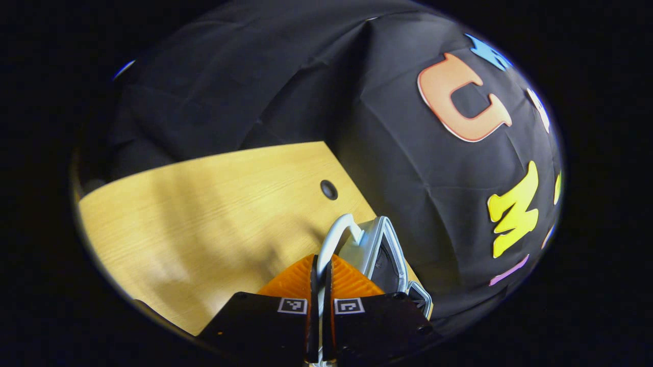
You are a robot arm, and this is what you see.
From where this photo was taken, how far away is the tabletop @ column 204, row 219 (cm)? roughly 14.5 centimeters
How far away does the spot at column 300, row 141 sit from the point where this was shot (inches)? roughly 20.8 inches
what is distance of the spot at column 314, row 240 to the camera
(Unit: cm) roughly 25.4 centimeters
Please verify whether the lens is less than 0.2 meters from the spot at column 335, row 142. no
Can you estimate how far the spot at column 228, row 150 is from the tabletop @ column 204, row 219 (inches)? roughly 20.2 inches
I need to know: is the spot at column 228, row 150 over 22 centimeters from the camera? yes
